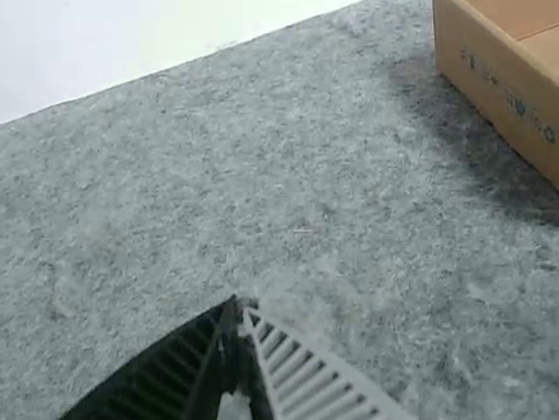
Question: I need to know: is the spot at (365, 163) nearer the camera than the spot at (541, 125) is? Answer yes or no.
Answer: No

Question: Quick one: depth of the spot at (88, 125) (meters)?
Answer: 0.414 meters

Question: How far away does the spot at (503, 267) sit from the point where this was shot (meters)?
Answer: 0.245 meters

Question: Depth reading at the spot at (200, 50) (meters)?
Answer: 0.469 meters

